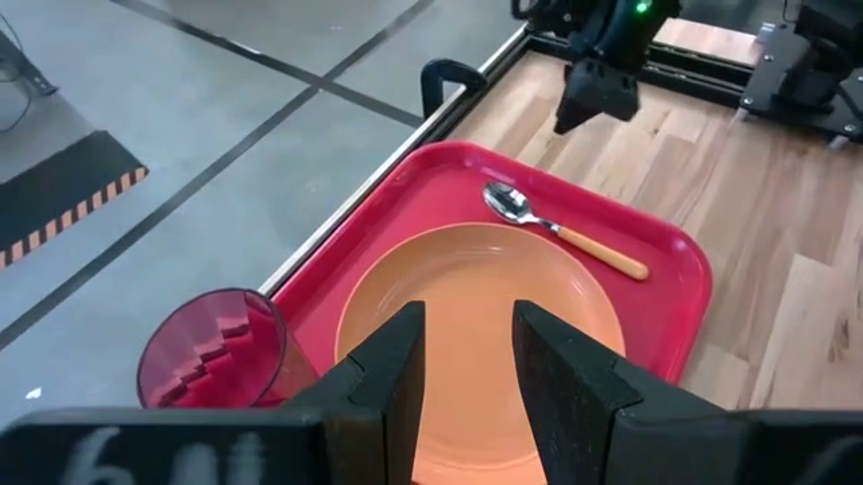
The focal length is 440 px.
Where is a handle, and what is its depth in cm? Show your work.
Pixel: (634, 268)
Opposite edges: (557, 230), (648, 275)
Size in the image = √((648 − 557)² + (275 − 230)²) = 102 px
Actual size ≈ 10.0 cm
Distance = focal length × actual size ÷ size in the image = 440 × 10.0 ÷ 102 = 43.1 cm
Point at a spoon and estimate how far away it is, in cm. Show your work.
Pixel: (504, 200)
Opposite edges: (484, 189), (638, 279)
Size in the image = √((638 − 484)² + (279 − 189)²) = 178 px
Actual size ≈ 18.6 cm
Distance = focal length × actual size ÷ size in the image = 440 × 18.6 ÷ 178 = 46.0 cm
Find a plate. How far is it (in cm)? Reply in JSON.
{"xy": [468, 267], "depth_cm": 46.1}
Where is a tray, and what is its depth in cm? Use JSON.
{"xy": [426, 197], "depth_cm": 52.3}
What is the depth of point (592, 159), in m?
0.542
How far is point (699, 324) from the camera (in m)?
0.391
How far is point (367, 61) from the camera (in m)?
2.270
